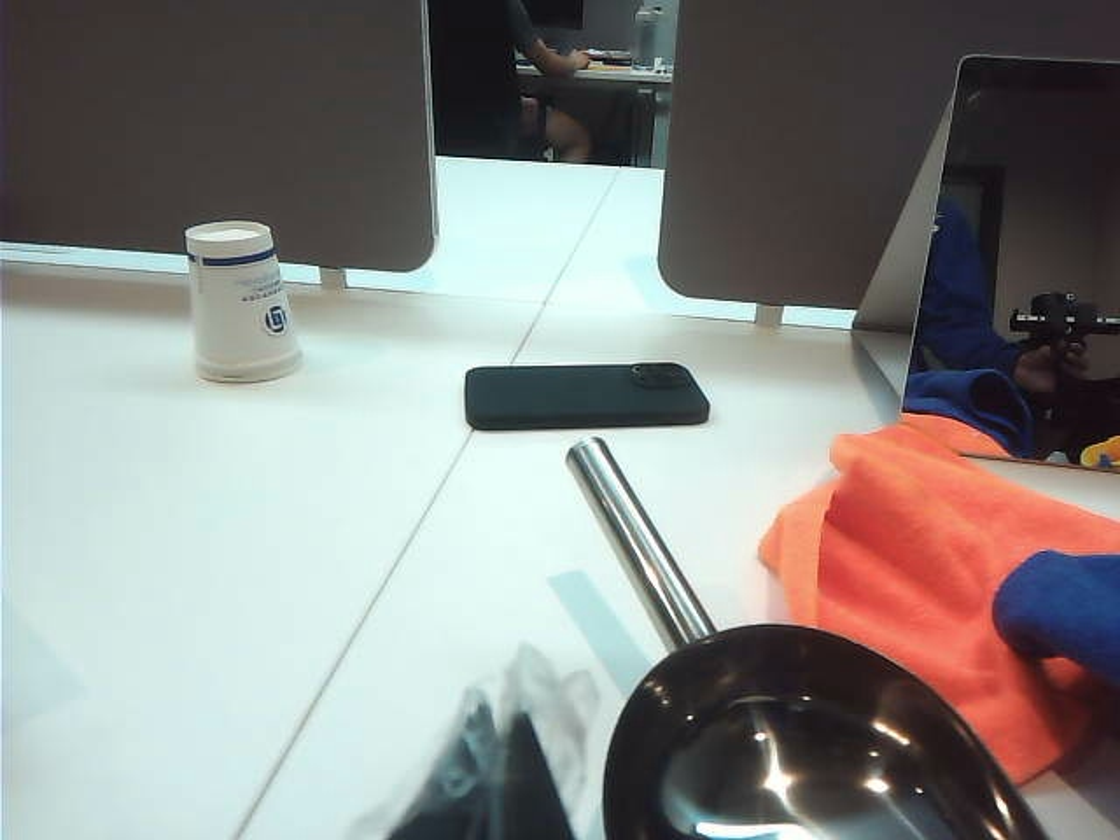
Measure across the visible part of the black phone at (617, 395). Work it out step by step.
Real size: about 16.0 cm
Edge pixels: (466, 399), (702, 393)
Size in pixels = sqrt((702 - 466)^2 + (399 - 393)^2) = 236 px
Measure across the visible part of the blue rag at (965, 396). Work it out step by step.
Real size: about 7.8 cm
Edge pixels: (912, 375), (1034, 424)
Size in pixels = sqrt((1034 - 912)^2 + (424 - 375)^2) = 131 px
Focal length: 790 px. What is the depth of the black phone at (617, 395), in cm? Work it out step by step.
Distance = focal length * real size / size in pixels = 790 * 16.0 / 236 = 53.6 cm
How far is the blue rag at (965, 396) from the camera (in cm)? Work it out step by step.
Distance = focal length * real size / size in pixels = 790 * 7.8 / 131 = 47.0 cm
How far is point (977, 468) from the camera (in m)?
0.467
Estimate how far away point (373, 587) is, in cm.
36.6
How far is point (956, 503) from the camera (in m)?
0.391
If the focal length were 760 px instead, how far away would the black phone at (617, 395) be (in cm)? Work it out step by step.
Distance = focal length * real size / size in pixels = 760 * 16.0 / 236 = 51.5 cm
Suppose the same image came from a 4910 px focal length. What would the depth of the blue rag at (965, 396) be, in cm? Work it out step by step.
Distance = focal length * real size / size in pixels = 4910 * 7.8 / 131 = 292.4 cm
